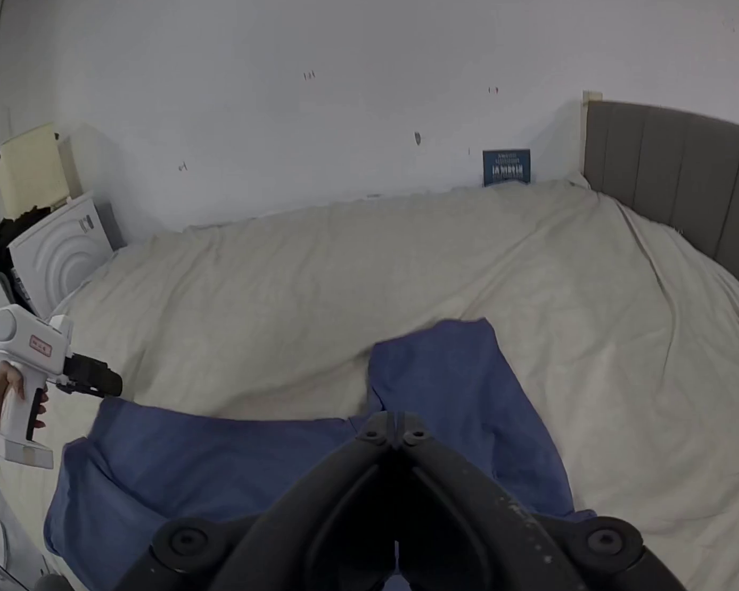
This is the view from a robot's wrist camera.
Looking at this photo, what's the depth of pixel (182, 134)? 982 mm
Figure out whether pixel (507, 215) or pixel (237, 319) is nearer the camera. pixel (237, 319)
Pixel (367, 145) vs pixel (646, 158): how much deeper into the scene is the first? 505 mm
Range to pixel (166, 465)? 268 mm
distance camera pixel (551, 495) 187 mm
